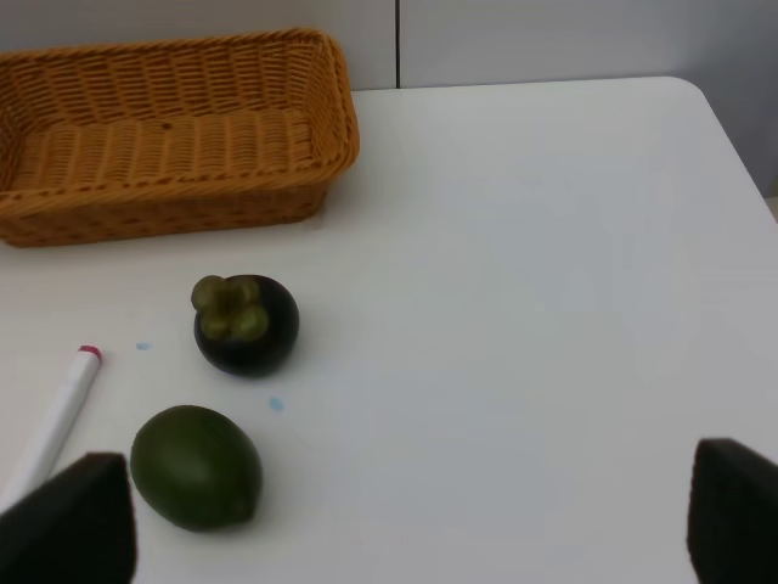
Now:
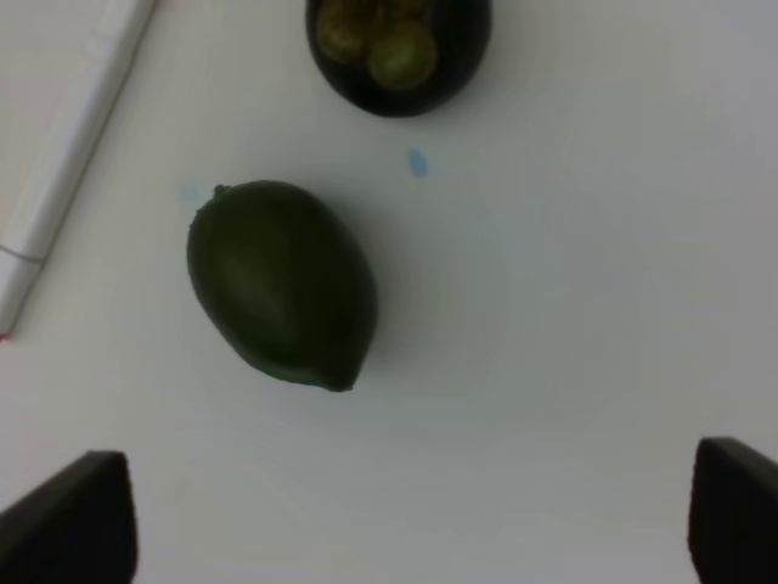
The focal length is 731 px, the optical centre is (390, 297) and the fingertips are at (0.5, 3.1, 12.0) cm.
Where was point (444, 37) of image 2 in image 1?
[271, 309]
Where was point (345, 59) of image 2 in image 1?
[218, 335]
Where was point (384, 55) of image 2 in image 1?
[240, 321]
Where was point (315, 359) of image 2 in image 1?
[228, 501]
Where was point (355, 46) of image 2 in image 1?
[223, 326]
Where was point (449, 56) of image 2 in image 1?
[275, 320]
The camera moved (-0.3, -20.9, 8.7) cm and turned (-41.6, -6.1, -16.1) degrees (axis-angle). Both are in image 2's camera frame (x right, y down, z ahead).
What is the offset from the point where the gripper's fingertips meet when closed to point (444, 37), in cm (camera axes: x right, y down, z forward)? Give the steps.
Same point in image 1: (271, 309)
Lens distortion: small
With the camera's turn undone = (271, 309) rotated by (41.6, 6.1, 16.1) degrees = (422, -356)
Parallax in y = -356 - 37 = -393 px
Pixels from centre = -356 - 297 = -653 px
Depth = (focal length × move down - pixels from centre × move ahead) / parallax = (731 × (-20.9) - (-653) × 8.7) / (-393) = (-15277.9 - (-5681.1)) / (-393) = -9596.8 / (-393) = 24.4 cm
Right of the camera = (x - centre x) × depth / focal length = (444 - 390) × 24.4 / 731 = 1.8 cm
Down from the camera = (y - centre y) × depth / focal length = (37 - 297) × 24.4 / 731 = -8.7 cm
Offset = (right, down, depth) - fingertips = (1.8, -8.7, 24.4) - (0.5, 3.1, 12.0) = (1.3, -11.8, 12.4) cm
Between the fingers? no
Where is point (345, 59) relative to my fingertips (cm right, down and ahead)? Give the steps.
Same point in image 1: (218, 335)
Lens distortion: small
With the camera's turn undone = (218, 335) rotated by (41.6, 6.1, 16.1) degrees = (349, -332)
Parallax in y = -332 - 59 = -391 px
Pixels from centre = -332 - 297 = -629 px
Depth = (focal length × move down - pixels from centre × move ahead) / parallax = (731 × (-20.9) - (-629) × 8.7) / (-391) = (-15277.9 - (-5472.3)) / (-391) = -9805.6 / (-391) = 25.1 cm
Right of the camera = (x - centre x) × depth / focal length = (345 - 390) × 25.1 / 731 = -1.5 cm
Down from the camera = (y - centre y) × depth / focal length = (59 - 297) × 25.1 / 731 = -8.2 cm
Offset = (right, down, depth) - fingertips = (-1.5, -8.2, 25.1) - (0.5, 3.1, 12.0) = (-2.0, -11.3, 13.1) cm
Between the fingers? no
